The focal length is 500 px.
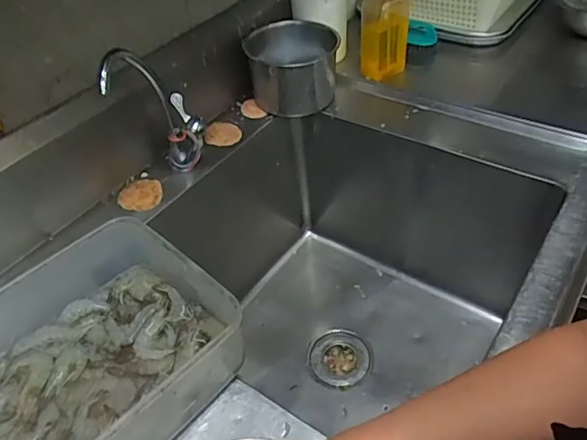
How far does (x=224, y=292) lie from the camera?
1.748 feet

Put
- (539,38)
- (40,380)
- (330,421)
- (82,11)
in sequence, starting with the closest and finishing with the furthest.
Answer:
(40,380) → (82,11) → (330,421) → (539,38)

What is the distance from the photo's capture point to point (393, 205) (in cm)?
99.8

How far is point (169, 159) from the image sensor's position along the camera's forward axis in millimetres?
869

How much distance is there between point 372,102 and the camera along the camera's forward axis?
0.981 m

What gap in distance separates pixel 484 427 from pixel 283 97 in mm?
691

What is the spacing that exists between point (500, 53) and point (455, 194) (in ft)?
1.125

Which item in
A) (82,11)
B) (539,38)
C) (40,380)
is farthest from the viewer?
(539,38)

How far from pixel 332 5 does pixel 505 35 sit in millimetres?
363

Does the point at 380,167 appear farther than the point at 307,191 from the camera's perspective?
No

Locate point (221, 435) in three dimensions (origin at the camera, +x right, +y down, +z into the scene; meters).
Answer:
(-0.077, 0.229, 0.531)

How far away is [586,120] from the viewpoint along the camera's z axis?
1012mm

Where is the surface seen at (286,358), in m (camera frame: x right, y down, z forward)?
(-0.014, 0.268, 0.965)

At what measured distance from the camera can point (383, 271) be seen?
3.560 feet

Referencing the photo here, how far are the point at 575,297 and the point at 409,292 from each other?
44.6 cm

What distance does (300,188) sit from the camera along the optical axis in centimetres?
111.3

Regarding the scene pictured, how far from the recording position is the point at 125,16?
2.614ft

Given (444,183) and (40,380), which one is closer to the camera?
(40,380)

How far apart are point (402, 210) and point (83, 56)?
63.0 cm

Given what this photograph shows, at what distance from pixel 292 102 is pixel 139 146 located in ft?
0.942

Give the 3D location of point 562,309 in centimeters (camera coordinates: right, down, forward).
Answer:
(32.1, 10.7, 59.9)

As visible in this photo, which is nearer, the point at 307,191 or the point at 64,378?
the point at 64,378

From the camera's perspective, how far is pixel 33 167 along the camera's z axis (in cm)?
71.0
